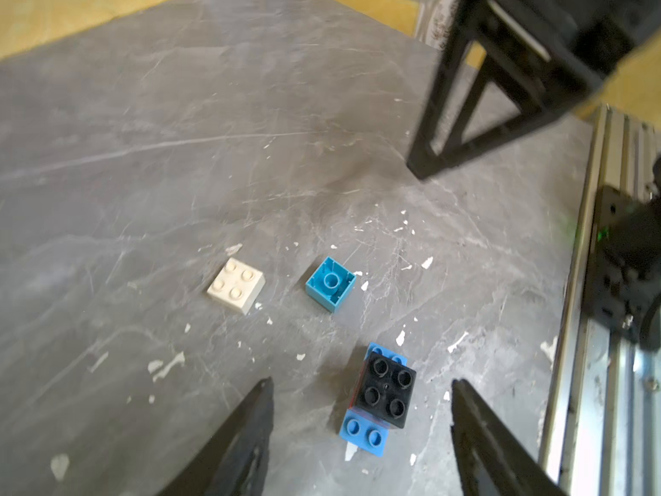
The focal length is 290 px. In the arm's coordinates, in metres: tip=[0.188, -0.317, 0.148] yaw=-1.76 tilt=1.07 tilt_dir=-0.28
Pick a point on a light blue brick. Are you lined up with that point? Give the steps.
Light blue brick: pixel (330, 284)
Where the gripper would land, going straight down: (327, 418)
Error right in the image ≈ -0.003 m
Error up in the image ≈ 0.094 m
Image right, in the arm's axes = (cos(yaw), sin(yaw)) = (cos(-1.76), sin(-1.76)) = (-0.188, -0.982)
Image up, in the arm's axes = (-sin(yaw), cos(yaw)) = (0.982, -0.188)
Move = error right * image right + error up * image up = -0.003 * (-0.188, -0.982) + 0.094 * (0.982, -0.188) = (0.093, -0.015) m
Goal = tip + move = (0.188, -0.317) + (0.093, -0.015) = (0.281, -0.332) m
Length of the move = sqrt(0.093^2 + (-0.015)^2) = 0.094 m
Lined up (within 0.02 m)? 0.094 >= 0.02, so no
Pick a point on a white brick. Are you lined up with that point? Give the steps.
White brick: pixel (234, 286)
Where the gripper would land, going straight down: (327, 418)
Error right in the image ≈ -0.080 m
Error up in the image ≈ 0.084 m
Image right, in the arm's axes = (cos(yaw), sin(yaw)) = (cos(-1.76), sin(-1.76)) = (-0.188, -0.982)
Image up, in the arm's axes = (-sin(yaw), cos(yaw)) = (0.982, -0.188)
Move = error right * image right + error up * image up = -0.080 * (-0.188, -0.982) + 0.084 * (0.982, -0.188) = (0.098, 0.063) m
Goal = tip + move = (0.188, -0.317) + (0.098, 0.063) = (0.286, -0.254) m
Length of the move = sqrt(0.098^2 + 0.063^2) = 0.117 m
Lined up (within 0.02 m)? 0.117 >= 0.02, so no
